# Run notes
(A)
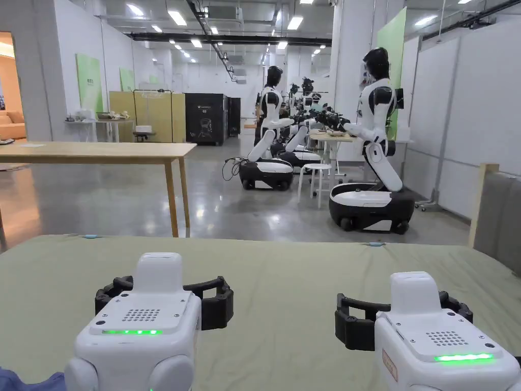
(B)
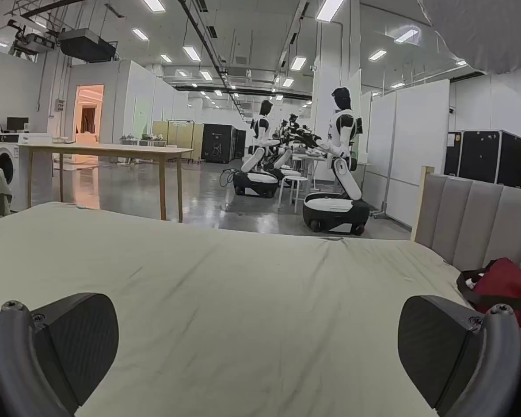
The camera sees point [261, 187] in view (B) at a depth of 3.8 m.
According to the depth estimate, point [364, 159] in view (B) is 3.8 m from the camera.
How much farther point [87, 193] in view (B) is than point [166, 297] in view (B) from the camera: 2.7 m.
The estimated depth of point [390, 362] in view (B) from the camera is 0.4 m.
